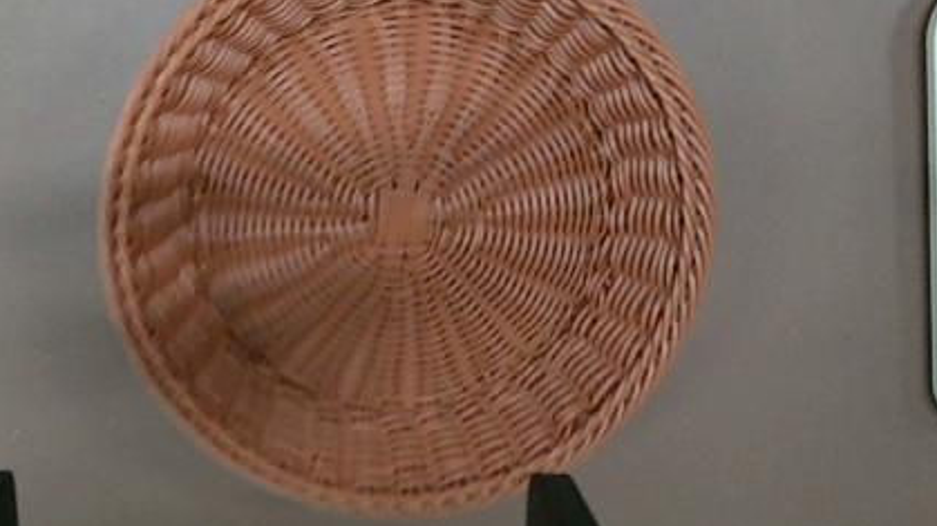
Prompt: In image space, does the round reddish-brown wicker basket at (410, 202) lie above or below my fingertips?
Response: Above.

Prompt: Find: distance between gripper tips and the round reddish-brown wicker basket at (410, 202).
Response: ~29.9 cm.

